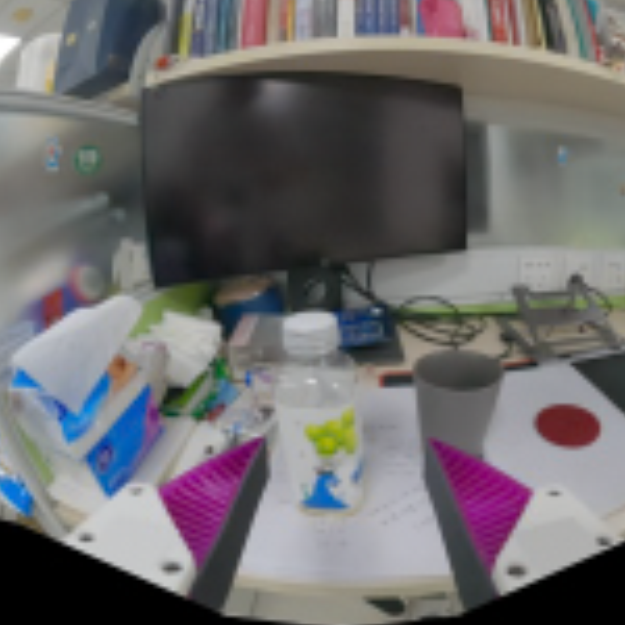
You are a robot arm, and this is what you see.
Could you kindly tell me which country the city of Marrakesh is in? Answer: Morocco
distance camera the spot at pixel x=102, y=139
A rough figure will do. Don't use digits. Answer: fifty-seven centimetres
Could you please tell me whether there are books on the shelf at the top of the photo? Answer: Yes, there are.
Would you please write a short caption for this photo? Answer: A gripper reaching over a cluttered desk
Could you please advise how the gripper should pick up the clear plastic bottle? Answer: Grip its sides gently, keeping it upright.
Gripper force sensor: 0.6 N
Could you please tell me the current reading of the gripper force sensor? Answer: 0.6 N
Could you work out the distance between the wide dark monitor at x=306, y=172 and the spot at pixel x=610, y=485? A rough figure will do. Don't use digits. Answer: fifty-eight centimetres
